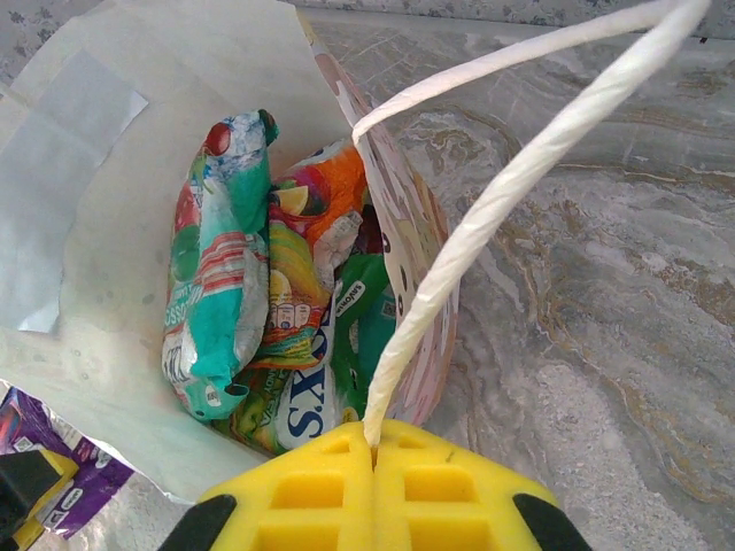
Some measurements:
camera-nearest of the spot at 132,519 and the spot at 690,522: the spot at 690,522
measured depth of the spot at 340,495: 0.07 meters
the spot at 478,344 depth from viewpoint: 0.36 meters
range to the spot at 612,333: 0.33 meters
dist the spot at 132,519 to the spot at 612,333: 0.45 meters
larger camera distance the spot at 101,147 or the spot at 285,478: the spot at 101,147
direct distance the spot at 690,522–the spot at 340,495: 0.32 meters
